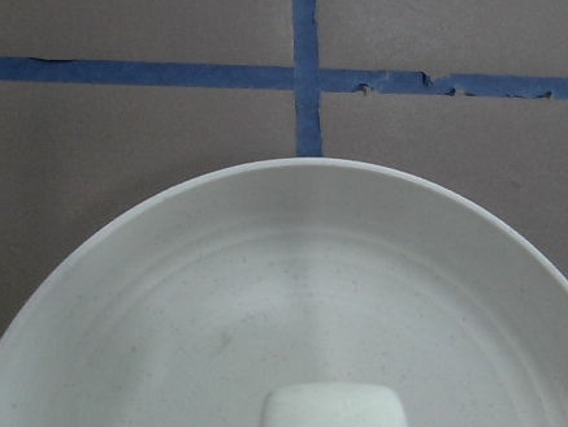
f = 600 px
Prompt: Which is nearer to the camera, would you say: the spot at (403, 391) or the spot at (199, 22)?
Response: the spot at (403, 391)

